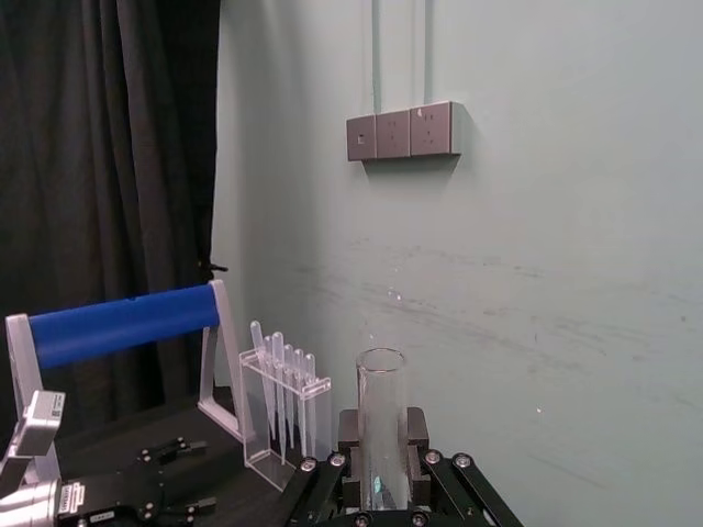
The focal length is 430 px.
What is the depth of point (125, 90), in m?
0.990
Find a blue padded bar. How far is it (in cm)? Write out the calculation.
Pixel: (71, 335)
Edge pixels: (120, 300), (129, 346)
Size in pixels = √((129 − 120)² + (346 − 300)²) = 47 px
Physical size ≈ 7.0 cm
Distance from the camera = focal length × physical size / size in pixels = 430 × 7.0 / 47 = 64.0 cm
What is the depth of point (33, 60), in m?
1.031
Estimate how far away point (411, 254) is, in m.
0.909
